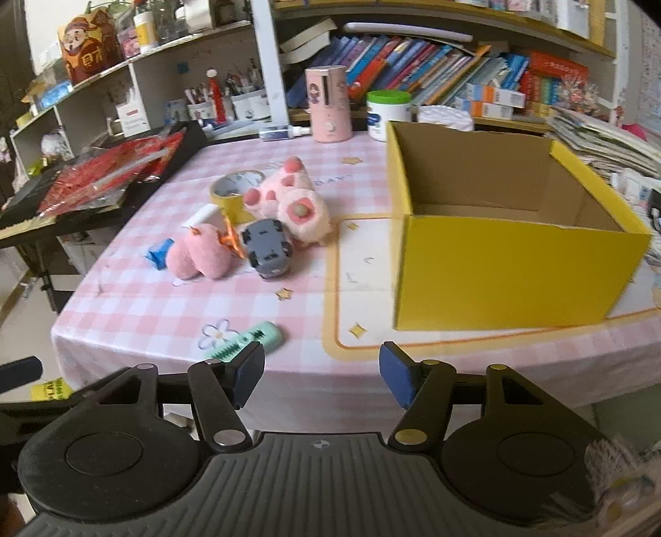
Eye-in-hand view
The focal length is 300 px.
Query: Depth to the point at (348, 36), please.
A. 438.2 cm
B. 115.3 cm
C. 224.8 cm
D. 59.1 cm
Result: D
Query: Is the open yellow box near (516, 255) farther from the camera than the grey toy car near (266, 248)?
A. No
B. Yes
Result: A
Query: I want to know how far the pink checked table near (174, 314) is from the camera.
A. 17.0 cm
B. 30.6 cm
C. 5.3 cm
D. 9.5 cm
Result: B
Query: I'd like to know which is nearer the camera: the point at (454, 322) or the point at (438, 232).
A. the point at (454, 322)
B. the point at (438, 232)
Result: B
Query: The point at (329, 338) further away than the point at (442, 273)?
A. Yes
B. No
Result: A
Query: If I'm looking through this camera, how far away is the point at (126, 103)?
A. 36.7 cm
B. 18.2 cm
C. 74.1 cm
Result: C
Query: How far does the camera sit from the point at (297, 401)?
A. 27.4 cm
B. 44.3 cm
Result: A
